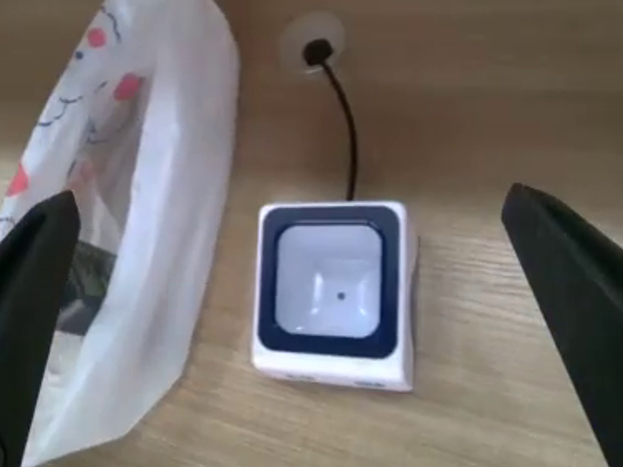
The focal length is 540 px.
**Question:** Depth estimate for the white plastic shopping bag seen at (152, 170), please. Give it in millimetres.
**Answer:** about 363 millimetres

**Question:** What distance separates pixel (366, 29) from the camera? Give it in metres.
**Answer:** about 0.450 metres

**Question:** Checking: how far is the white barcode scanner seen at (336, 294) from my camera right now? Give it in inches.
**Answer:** about 12.9 inches

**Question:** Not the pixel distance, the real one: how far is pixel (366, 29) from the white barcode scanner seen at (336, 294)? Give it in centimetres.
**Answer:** about 23.9 centimetres

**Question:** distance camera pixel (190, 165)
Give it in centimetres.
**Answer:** about 39.9 centimetres

